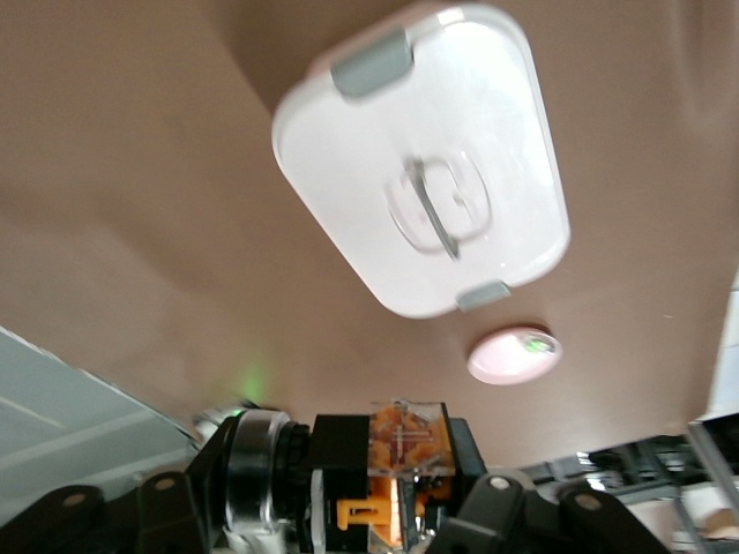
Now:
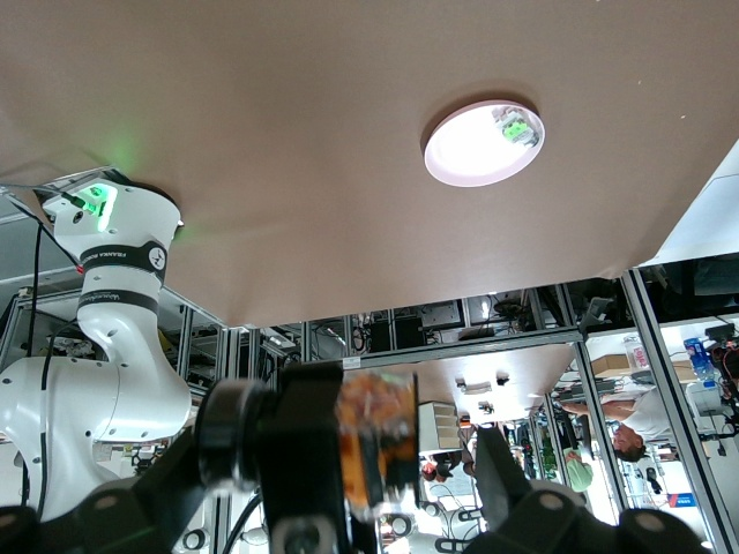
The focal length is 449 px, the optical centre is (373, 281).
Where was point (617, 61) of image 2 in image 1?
[595, 295]
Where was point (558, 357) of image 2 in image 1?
[659, 514]
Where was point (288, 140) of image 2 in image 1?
[369, 370]
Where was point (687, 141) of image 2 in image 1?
[681, 329]
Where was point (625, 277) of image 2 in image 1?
[687, 433]
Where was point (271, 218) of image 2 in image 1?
hidden
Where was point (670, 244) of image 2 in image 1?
[719, 399]
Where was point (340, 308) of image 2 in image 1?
hidden
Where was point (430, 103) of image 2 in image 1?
[466, 336]
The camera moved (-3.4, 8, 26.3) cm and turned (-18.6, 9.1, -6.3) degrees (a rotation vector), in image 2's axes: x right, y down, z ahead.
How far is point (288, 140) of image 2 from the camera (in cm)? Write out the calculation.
Match in image 1: (369, 370)
Lens distortion: small
Without the rotation = (369, 370) rotated by (18.6, -9.1, 6.3) degrees = (295, 218)
Disparity in y = 218 - 140 = 78 px
Pixels from centre = 218 - 281 = -63 px
Depth = (focal length × move down - pixels from centre × move ahead) / disparity = (449 × 8 - (-63) × 26.3) / 78 = (3592 - (-1656.9)) / 78 = 5248.9 / 78 = 67.3 cm
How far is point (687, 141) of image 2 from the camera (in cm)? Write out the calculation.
Match in image 1: (681, 329)
Lens distortion: small
Without the rotation = (681, 329) rotated by (18.6, -9.1, 6.3) degrees = (589, 211)
Disparity in x = 589 - 687 = -98 px
Pixels from centre = 589 - 373 = 216 px
Depth = (focal length × move right - pixels from centre × move ahead) / disparity = (449 × (-3.4) - 216 × 26.3) / (-98) = (-1526.6 - 5680.8) / (-98) = -7207.4 / (-98) = 73.5 cm
